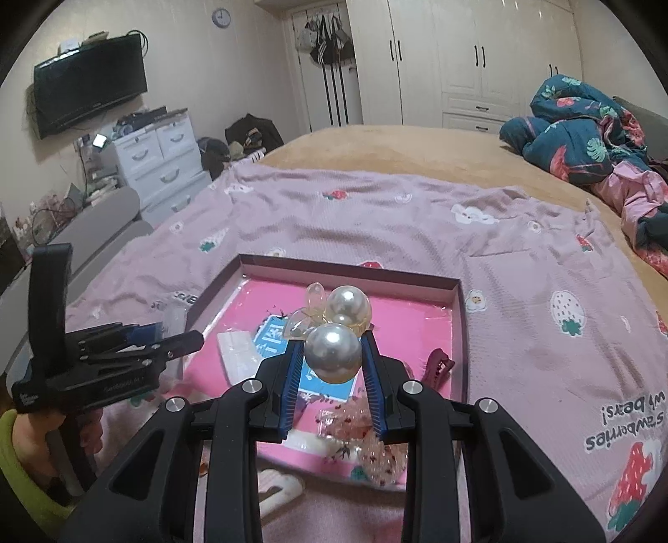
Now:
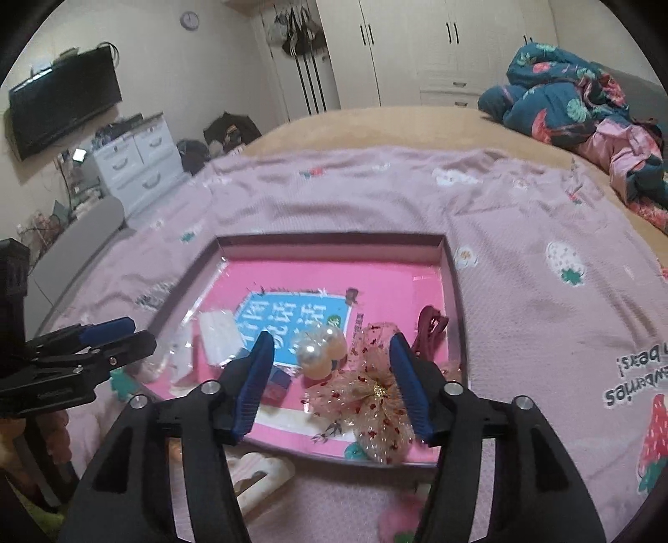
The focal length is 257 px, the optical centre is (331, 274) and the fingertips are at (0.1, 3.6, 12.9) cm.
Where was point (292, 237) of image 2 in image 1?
[313, 264]
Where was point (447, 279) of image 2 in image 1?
[457, 323]
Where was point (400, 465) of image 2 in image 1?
[394, 488]
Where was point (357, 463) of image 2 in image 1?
[359, 483]
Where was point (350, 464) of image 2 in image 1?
[353, 484]
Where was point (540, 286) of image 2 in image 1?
[541, 335]
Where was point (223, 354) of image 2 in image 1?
[244, 374]
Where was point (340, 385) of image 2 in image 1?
[352, 410]
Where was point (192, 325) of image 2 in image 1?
[212, 342]
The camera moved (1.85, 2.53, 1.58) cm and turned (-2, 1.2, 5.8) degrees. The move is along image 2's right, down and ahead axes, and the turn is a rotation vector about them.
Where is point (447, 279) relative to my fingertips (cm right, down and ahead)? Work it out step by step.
Match in image 1: (457, 323)
Lens distortion: too large to triangulate
Depth by eye ≈ 24.0 cm
Right of the camera ≈ 11.7 cm
Down from the camera ≈ 0.5 cm
Offset = (right, down, depth) - fingertips = (11.7, 0.5, 24.0) - (0.1, 3.6, 12.9) = (11.6, -3.1, 11.1) cm
Is that point where the fingertips would close? no
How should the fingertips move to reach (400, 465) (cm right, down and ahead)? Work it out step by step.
Match in image 1: (394, 488)
Lens distortion: too large to triangulate
Depth by eye ≈ 11.5 cm
Right of the camera ≈ 4.0 cm
Down from the camera ≈ 11.1 cm
Offset = (right, down, depth) - fingertips = (4.0, 11.1, 11.5) - (0.1, 3.6, 12.9) = (3.9, 7.5, -1.4) cm
Is that point where the fingertips would close? no
